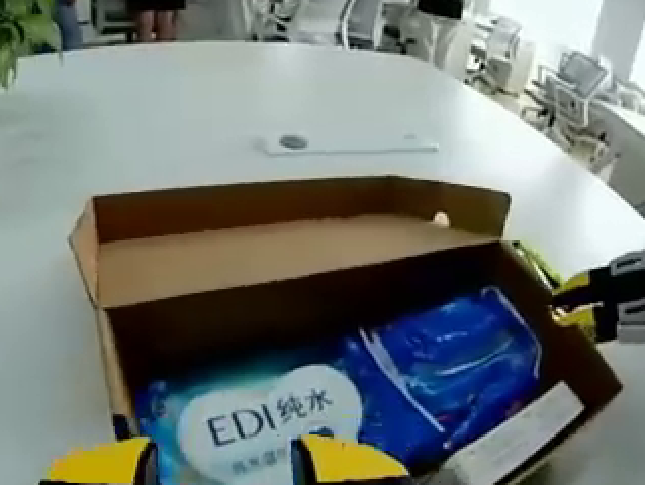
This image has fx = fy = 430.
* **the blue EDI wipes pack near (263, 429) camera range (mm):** 221
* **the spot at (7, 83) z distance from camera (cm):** 37.0
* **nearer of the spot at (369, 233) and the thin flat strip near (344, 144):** spot at (369, 233)
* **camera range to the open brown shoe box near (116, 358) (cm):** 17.8
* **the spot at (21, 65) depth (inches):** 27.9
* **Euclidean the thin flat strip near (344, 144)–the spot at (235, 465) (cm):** 48.0
